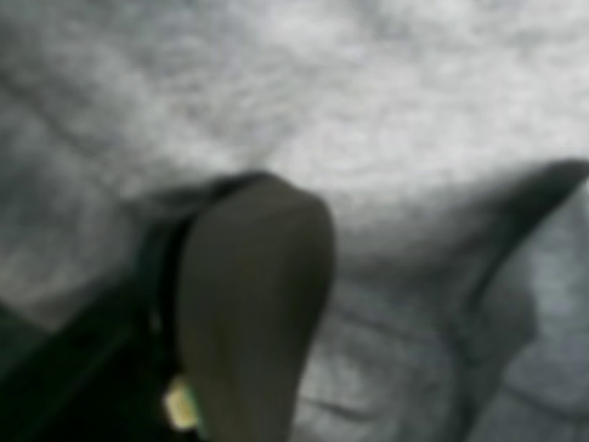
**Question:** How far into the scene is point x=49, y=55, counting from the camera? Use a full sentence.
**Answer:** The z-distance from the camera to point x=49, y=55 is 9.4 cm.

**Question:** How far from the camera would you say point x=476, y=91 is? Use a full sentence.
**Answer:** Seen from the camera, point x=476, y=91 lies at a depth of 9.8 cm.

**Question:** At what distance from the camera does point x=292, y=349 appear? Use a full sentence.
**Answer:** The image puts point x=292, y=349 at a depth of 9.6 cm.

